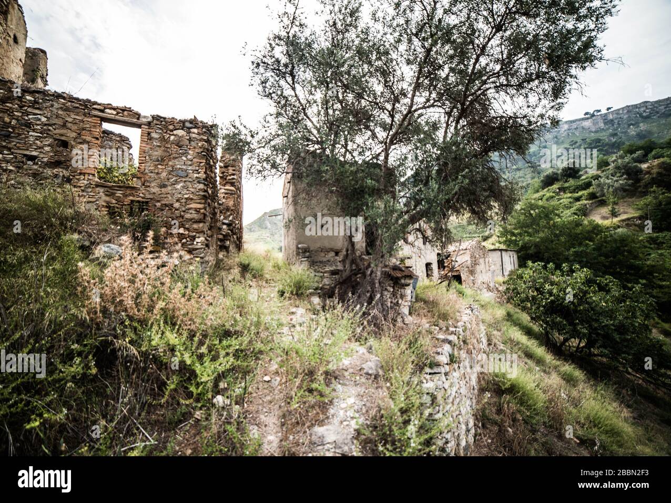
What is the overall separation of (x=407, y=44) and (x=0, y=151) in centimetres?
961

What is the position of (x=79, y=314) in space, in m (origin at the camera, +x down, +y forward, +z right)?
(0.73, 3.07, -2.96)

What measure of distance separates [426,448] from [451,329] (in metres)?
4.09

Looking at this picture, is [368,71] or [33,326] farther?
[368,71]

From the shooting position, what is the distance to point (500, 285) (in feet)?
68.1

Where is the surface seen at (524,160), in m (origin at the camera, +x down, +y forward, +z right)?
(-2.54, 7.49, 5.23)

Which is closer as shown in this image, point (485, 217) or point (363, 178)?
point (363, 178)

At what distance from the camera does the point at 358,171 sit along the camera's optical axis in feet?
21.1

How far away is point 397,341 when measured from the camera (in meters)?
4.92

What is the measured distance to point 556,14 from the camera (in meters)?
6.11

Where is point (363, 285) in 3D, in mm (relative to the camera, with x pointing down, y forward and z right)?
(847, 6740, 689)

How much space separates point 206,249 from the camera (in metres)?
7.06

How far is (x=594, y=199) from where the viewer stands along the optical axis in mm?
36174

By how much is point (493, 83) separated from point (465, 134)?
139cm

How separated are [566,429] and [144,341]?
1010 cm

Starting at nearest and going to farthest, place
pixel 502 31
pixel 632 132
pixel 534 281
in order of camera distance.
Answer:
pixel 502 31, pixel 534 281, pixel 632 132

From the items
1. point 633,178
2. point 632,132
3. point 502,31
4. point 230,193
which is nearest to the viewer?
point 502,31

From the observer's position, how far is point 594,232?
23.2 meters

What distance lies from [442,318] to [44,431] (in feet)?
23.7

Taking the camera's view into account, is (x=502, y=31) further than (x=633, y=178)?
No

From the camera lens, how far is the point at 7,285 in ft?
10.2

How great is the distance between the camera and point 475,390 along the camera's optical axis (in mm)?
6862

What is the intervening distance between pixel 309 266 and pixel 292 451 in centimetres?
630
